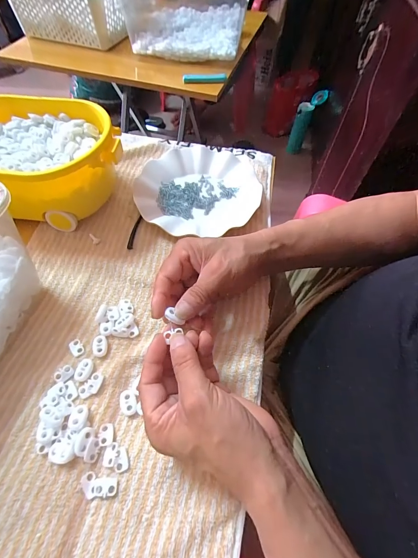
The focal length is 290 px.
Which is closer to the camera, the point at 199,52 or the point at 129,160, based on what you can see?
the point at 129,160

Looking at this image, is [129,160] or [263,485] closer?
[263,485]

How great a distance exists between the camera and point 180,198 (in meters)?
0.425

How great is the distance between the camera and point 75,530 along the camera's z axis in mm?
242

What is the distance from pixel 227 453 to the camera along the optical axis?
8.07 inches

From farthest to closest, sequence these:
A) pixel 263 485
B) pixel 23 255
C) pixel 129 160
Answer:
pixel 129 160, pixel 23 255, pixel 263 485

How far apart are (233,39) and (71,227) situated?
25.66 inches

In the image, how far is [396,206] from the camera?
1.176ft

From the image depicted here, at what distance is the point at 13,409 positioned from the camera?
280 millimetres

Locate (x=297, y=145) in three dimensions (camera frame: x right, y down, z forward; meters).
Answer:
(0.404, -0.615, 1.314)

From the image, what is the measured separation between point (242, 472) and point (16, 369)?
9.54 inches

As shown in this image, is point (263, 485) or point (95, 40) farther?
point (95, 40)

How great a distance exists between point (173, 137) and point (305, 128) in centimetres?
57.5

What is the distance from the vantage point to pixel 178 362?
0.239 m

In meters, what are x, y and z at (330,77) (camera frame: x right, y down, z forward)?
(0.544, -0.912, 1.281)

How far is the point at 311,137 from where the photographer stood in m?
1.281

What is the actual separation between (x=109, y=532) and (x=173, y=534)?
0.051 m

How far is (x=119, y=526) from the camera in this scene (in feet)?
0.801

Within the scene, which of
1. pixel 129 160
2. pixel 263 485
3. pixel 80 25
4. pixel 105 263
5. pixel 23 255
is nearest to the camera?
pixel 263 485

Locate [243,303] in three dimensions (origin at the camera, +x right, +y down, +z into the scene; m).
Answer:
(0.040, 0.028, 0.350)

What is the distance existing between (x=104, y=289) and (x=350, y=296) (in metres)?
0.306

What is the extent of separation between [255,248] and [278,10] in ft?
6.048

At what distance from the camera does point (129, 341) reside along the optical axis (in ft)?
1.050
